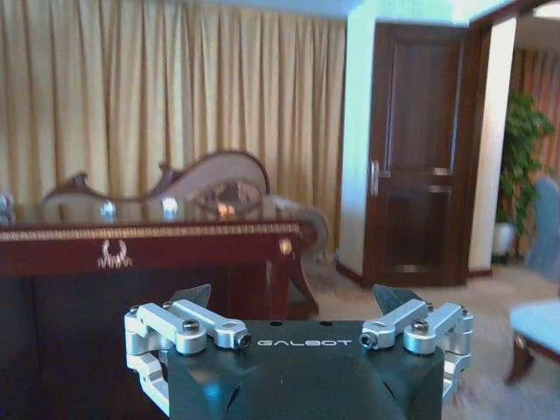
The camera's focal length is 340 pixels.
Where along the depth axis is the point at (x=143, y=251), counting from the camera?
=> Roughly 104.7 centimeters
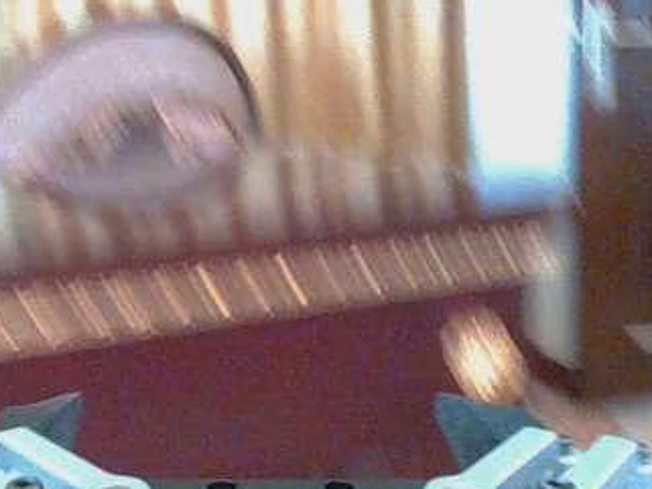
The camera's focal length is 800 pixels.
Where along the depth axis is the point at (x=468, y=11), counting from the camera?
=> Roughly 281.6 centimeters
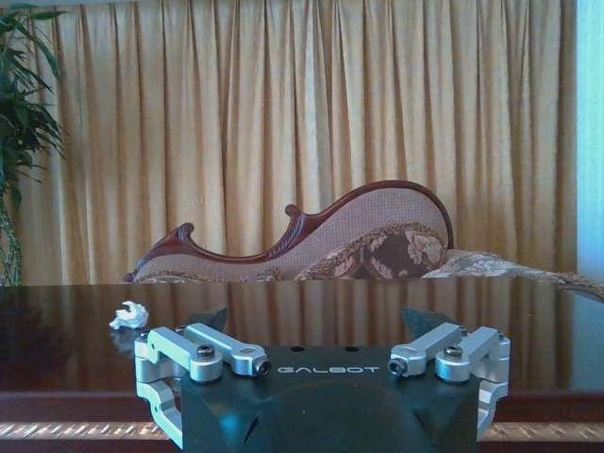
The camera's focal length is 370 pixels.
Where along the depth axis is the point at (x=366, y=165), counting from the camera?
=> Roughly 242.3 centimeters
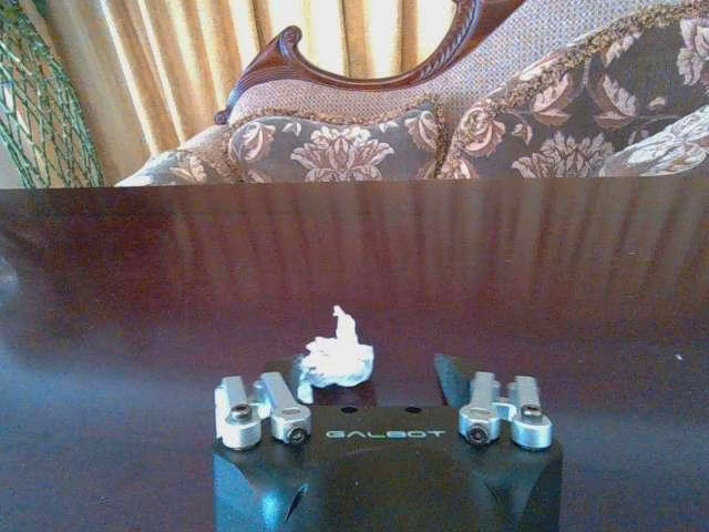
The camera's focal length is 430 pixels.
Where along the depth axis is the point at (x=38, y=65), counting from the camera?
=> Roughly 155.6 centimeters
